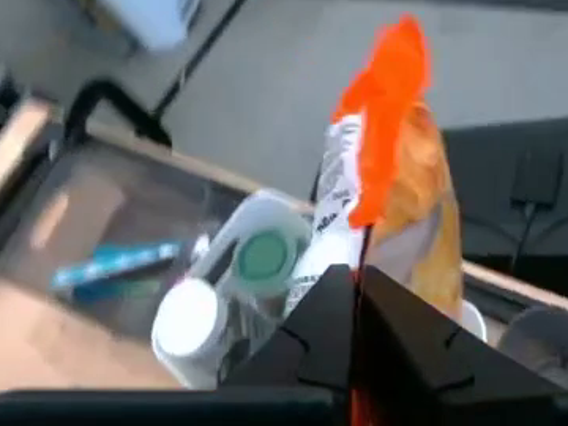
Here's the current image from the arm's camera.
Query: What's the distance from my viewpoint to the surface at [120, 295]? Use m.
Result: Somewhere near 0.481 metres.
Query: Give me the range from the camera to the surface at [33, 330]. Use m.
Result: 0.524 metres from the camera.
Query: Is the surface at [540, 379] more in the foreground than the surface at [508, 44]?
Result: yes
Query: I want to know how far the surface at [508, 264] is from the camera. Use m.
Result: 0.734 metres or so.
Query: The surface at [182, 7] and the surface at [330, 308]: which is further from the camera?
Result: My answer is the surface at [182, 7].
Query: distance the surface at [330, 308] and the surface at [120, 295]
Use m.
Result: roughly 0.434 metres
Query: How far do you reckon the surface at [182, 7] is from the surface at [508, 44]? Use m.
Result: About 1.332 metres apart.
